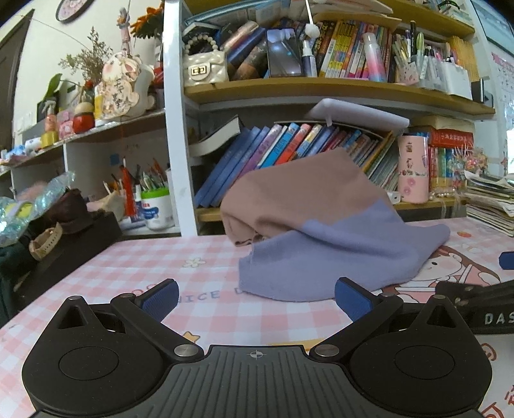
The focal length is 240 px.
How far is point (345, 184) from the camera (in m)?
0.482
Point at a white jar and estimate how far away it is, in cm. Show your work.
Pixel: (156, 201)
Edge pixels: (154, 189), (161, 229)
Size in pixels = sqrt((161 - 154)^2 + (229 - 189)^2) = 41 px
Physical size: about 10.1 cm
Distance from the camera = focal length * physical size / size in pixels = 240 * 10.1 / 41 = 59.1 cm
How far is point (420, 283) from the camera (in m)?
0.251
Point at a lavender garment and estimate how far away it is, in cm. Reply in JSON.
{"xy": [370, 247], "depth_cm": 31.9}
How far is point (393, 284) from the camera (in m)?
0.258
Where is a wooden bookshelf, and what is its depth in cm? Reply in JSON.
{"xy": [293, 86], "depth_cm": 46.5}
